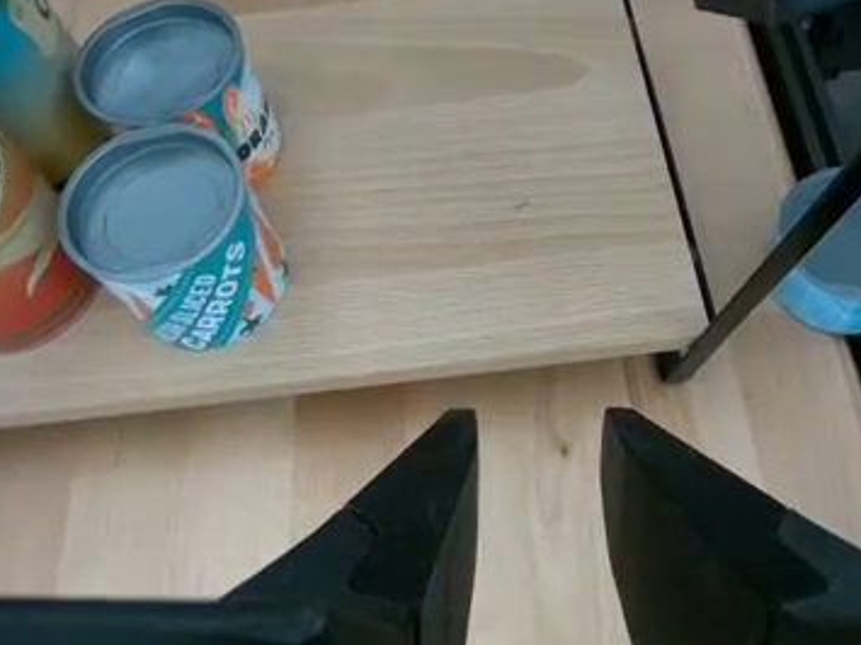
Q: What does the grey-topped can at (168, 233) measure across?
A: around 5.8 centimeters
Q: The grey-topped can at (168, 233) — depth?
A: around 26.7 centimeters
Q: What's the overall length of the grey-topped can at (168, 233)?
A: around 8.4 centimeters
